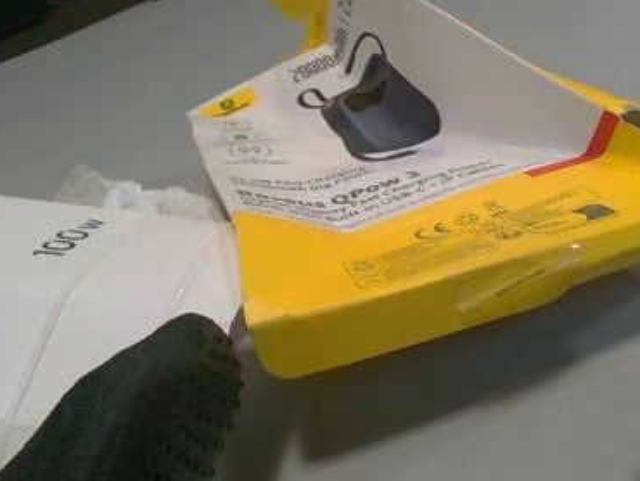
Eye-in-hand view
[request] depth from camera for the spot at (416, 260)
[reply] 0.139 m
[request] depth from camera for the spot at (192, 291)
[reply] 0.135 m
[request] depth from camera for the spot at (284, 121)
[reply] 0.235 m
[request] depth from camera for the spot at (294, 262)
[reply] 0.144 m
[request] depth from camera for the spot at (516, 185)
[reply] 0.161 m
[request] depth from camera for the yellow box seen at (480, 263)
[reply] 0.133 m
